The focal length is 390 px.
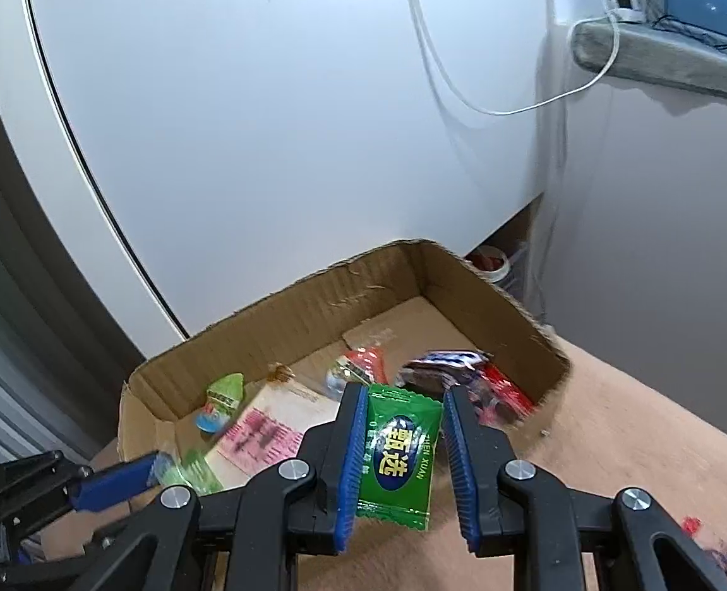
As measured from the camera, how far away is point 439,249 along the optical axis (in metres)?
0.294

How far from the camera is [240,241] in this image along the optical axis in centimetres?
34.6

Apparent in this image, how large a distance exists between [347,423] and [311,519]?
0.097ft

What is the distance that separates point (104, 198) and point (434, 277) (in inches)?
10.84

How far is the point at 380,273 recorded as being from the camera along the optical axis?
32.5 centimetres

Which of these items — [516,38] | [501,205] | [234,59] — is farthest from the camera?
[501,205]

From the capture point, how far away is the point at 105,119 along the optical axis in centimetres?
21.5

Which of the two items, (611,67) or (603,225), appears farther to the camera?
(603,225)

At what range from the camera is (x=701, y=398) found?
0.594 metres

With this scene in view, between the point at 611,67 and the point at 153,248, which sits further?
the point at 611,67

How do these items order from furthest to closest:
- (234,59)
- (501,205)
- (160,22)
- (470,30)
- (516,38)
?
(501,205)
(516,38)
(470,30)
(234,59)
(160,22)

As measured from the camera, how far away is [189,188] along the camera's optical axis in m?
0.290

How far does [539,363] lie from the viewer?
22.3 centimetres

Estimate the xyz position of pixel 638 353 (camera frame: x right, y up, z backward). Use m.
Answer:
(0.602, -0.127, -0.697)

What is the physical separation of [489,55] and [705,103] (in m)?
0.347

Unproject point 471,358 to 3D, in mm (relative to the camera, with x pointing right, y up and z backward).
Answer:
(64, -38, -225)

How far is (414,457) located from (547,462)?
6.65 inches

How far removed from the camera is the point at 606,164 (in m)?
0.556

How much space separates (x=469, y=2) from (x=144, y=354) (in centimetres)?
53.0

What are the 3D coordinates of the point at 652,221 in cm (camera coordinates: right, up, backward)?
(50.4, 13.3, -53.7)

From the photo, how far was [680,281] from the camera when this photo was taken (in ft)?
1.775

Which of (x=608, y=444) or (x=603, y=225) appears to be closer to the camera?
(x=608, y=444)

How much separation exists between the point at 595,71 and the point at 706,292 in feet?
1.448
